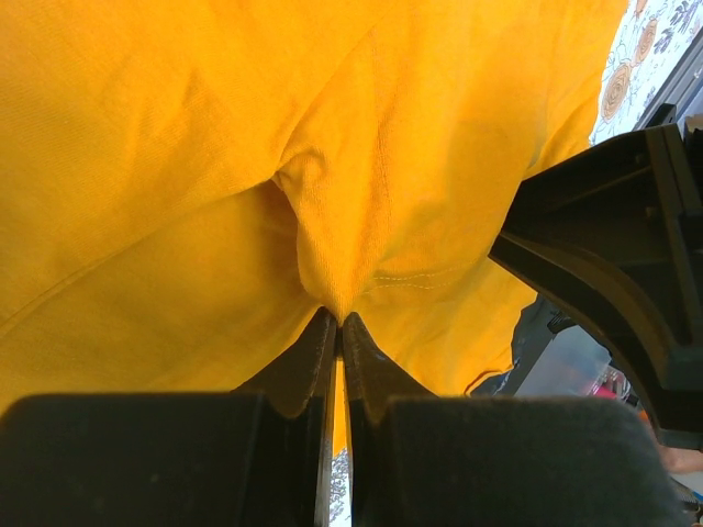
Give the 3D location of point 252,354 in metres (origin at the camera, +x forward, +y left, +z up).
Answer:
(0.162, 0.034, -0.033)

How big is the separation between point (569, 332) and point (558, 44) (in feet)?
1.156

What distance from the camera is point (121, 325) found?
0.404 ft

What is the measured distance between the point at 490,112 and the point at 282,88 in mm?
96

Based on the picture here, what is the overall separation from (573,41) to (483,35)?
0.085 metres

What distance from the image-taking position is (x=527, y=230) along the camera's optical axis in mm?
190

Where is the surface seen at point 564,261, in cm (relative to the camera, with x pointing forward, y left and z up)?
(16.8, -8.7, 0.2)

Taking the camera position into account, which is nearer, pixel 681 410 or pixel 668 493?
pixel 668 493

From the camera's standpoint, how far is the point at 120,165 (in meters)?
0.103

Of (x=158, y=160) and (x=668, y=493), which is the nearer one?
(x=668, y=493)

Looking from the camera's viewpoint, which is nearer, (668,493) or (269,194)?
(668,493)

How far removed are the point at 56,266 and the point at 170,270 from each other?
1.16 inches

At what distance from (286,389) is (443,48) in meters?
0.125

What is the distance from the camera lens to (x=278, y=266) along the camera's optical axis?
0.154m

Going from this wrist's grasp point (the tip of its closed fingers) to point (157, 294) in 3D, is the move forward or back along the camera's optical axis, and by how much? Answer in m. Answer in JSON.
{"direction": "back", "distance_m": 0.022}

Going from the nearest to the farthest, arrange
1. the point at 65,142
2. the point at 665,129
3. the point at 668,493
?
the point at 668,493
the point at 65,142
the point at 665,129

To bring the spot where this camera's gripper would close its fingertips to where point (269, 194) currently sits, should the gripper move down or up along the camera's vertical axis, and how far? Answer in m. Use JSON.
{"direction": "up", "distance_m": 0.041}

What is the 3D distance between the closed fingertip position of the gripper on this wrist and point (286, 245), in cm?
3.2

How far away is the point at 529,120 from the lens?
0.190 metres

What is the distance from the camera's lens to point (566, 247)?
0.553ft

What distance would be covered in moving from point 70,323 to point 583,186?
0.646 ft

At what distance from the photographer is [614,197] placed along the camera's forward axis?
0.560 ft

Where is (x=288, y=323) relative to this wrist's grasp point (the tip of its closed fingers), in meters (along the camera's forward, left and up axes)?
(0.020, 0.020, -0.004)

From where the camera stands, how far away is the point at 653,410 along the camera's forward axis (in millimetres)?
154

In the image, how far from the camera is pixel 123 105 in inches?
3.86

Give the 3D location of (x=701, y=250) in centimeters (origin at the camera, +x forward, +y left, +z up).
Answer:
(14.3, -12.1, 0.6)

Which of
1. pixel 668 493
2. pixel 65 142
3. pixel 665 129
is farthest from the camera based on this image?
pixel 665 129
